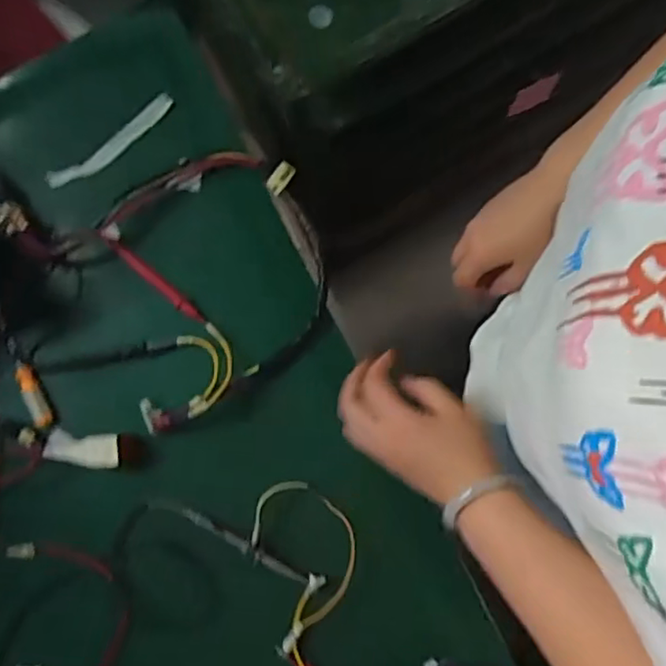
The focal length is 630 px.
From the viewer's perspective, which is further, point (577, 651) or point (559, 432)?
point (577, 651)

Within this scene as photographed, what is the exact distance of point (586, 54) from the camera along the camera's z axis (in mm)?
879

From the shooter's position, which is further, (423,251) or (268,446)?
(423,251)

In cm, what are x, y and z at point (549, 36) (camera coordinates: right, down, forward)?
(26.3, -36.0, 76.2)

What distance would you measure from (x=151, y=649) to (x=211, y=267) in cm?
35.8

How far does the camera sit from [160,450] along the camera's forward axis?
1.861ft

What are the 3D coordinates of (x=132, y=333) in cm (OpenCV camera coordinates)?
(-18.7, 0.0, 58.7)

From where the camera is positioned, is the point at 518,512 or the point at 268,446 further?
the point at 268,446

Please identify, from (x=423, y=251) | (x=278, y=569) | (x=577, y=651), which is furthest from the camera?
(x=423, y=251)

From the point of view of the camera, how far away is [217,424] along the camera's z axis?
570 mm

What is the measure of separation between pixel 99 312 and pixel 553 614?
1.501 ft

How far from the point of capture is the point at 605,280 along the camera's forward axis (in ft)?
0.868

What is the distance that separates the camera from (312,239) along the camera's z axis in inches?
23.62

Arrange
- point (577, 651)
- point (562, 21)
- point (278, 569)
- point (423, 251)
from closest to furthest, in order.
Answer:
1. point (577, 651)
2. point (278, 569)
3. point (562, 21)
4. point (423, 251)

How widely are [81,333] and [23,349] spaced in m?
0.054

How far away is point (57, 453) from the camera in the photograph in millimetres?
565

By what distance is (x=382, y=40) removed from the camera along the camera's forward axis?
21.91 inches

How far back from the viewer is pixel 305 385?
57.7 cm

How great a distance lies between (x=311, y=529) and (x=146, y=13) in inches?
19.79

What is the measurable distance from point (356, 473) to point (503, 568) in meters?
0.188

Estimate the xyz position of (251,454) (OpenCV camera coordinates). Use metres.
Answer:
(-0.074, 0.111, 0.570)

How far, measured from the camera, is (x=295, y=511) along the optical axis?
0.570 m

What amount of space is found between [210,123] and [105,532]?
0.406 m
